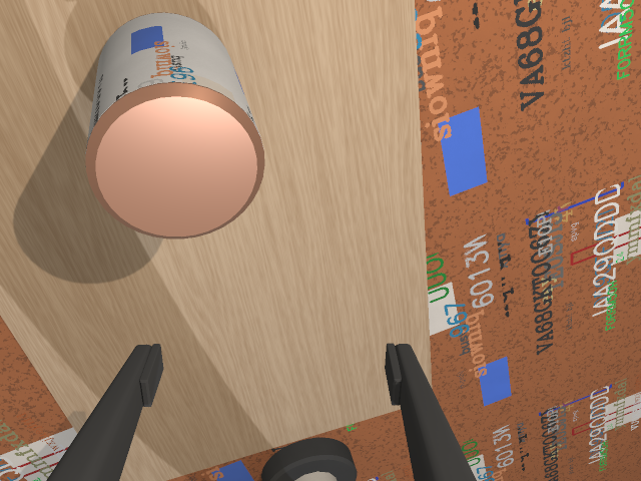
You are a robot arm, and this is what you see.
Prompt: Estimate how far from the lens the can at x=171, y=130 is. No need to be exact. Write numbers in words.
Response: twenty-four centimetres

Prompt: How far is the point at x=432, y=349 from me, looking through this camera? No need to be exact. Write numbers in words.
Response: fifty-three centimetres

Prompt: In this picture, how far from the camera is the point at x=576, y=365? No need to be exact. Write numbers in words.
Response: sixty centimetres

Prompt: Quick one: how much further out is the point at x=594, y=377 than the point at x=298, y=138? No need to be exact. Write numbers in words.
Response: twenty-four centimetres

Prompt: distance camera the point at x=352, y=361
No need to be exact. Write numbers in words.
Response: fifty-one centimetres

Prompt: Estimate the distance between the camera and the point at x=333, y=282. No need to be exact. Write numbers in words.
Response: forty-six centimetres

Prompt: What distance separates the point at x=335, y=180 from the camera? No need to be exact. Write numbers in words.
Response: forty-one centimetres

